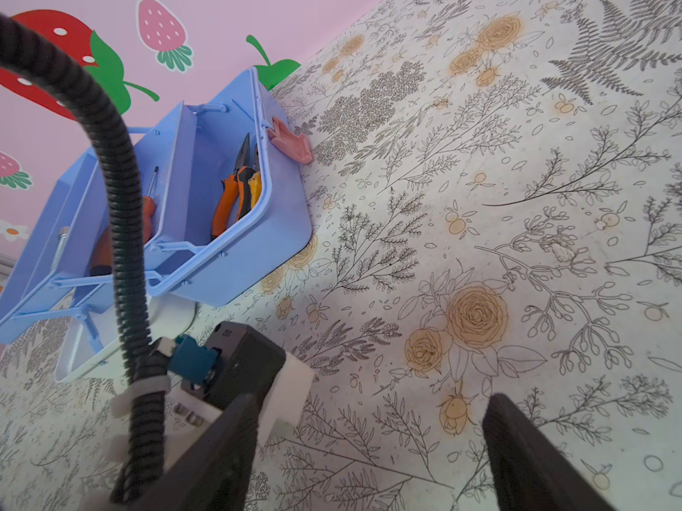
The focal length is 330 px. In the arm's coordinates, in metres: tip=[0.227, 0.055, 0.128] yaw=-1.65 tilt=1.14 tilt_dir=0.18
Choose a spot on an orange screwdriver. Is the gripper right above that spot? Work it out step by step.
Orange screwdriver: pixel (100, 263)
Going straight down, the gripper lands at: (477, 439)
Gap right in the picture: about -0.316 m
Gap up in the picture: about 0.146 m
Picture right, in the arm's axes = (cos(yaw), sin(yaw)) = (cos(-1.65), sin(-1.65)) = (-0.079, -0.997)
Picture up, in the arm's axes = (-sin(yaw), cos(yaw)) = (0.997, -0.079)
Move = gap right * picture right + gap up * picture up = -0.316 * (-0.079, -0.997) + 0.146 * (0.997, -0.079) = (0.171, 0.304) m
New position = tip + move = (0.227, 0.055) + (0.171, 0.304) = (0.398, 0.359) m
Length of the move = sqrt(0.171^2 + 0.304^2) = 0.349 m
Lined up (within 0.02 m)? 0.349 >= 0.02, so no
